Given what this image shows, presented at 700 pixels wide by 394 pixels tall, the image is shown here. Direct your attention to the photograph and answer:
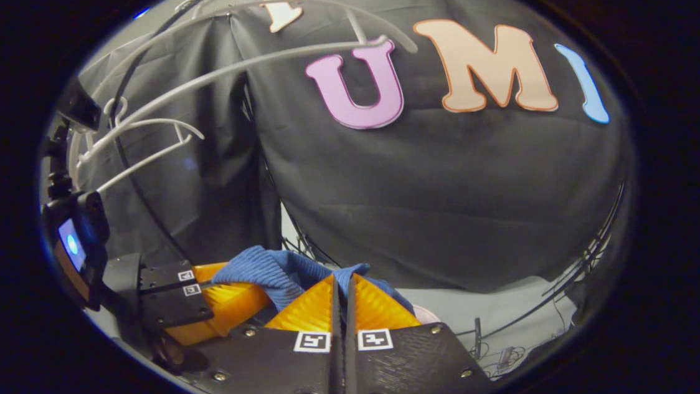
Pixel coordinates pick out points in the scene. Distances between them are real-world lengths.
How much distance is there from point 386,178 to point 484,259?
53.4 cm

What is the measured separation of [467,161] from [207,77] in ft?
1.882

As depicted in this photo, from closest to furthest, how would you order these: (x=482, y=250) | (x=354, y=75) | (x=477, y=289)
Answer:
(x=354, y=75)
(x=482, y=250)
(x=477, y=289)

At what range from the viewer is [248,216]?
0.780m

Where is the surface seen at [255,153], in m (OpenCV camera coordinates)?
(-0.410, -0.215, 0.779)

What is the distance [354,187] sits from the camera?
70.5 centimetres

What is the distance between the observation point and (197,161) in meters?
0.535

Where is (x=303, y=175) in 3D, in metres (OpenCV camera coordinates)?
(-0.187, -0.098, 0.780)

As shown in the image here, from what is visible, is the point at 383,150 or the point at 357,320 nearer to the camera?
the point at 357,320

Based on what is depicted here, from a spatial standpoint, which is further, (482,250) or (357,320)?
(482,250)

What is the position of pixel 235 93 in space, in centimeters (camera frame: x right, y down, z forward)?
(-46.2, -48.1, 60.8)

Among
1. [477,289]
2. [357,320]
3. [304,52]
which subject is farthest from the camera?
[477,289]

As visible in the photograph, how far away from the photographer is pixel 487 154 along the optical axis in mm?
431

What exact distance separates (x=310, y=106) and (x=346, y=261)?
2.736 ft

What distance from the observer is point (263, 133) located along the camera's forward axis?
0.759 m

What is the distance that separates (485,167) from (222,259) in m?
1.000

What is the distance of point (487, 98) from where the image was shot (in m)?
0.339

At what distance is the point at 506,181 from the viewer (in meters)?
0.437

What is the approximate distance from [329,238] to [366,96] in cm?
72.2

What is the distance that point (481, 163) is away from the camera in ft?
1.488

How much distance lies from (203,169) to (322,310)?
0.711 metres

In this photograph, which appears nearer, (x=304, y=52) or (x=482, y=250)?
(x=304, y=52)

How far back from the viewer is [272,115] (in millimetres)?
689
